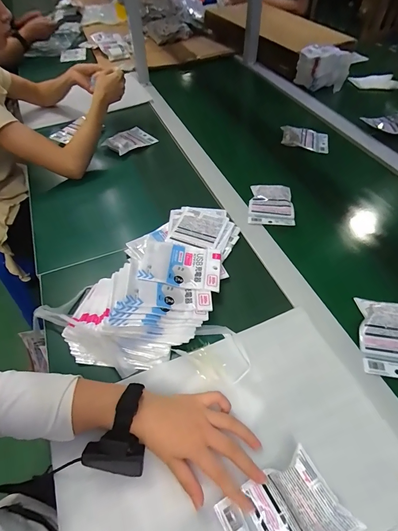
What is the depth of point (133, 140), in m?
0.834
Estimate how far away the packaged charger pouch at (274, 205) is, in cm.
67.3
